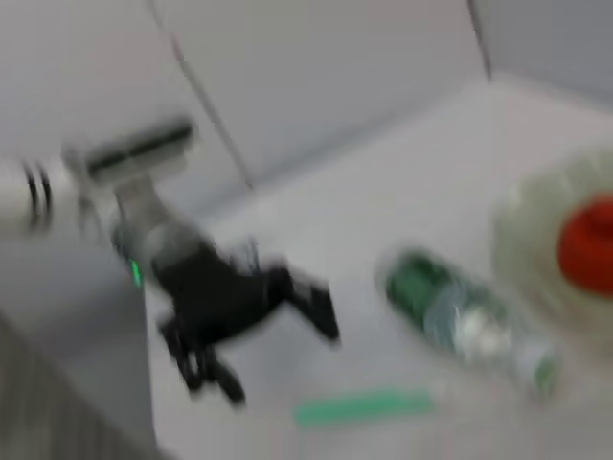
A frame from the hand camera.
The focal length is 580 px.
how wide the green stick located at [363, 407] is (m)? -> 0.021 m
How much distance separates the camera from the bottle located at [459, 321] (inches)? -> 18.2 in
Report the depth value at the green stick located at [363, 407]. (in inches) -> 18.5 in
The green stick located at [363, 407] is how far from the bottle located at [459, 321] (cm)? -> 10.4 cm
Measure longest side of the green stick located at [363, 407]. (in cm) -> 11.7 cm
